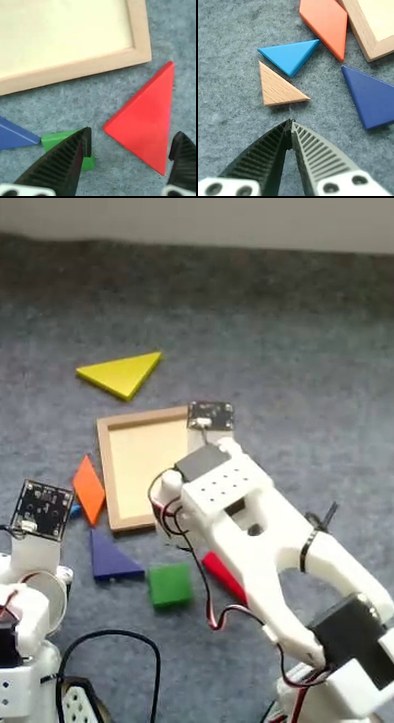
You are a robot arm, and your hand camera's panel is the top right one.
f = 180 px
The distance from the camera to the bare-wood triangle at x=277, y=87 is 13.4 centimeters.
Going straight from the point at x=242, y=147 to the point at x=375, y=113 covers 10.1 centimeters.
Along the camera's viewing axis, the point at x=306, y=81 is 14.0 centimeters out.
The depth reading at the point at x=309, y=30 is 14.3 centimeters.
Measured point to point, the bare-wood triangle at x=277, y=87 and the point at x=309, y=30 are 5.1 centimeters apart.
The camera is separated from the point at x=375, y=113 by 12.0 centimeters.
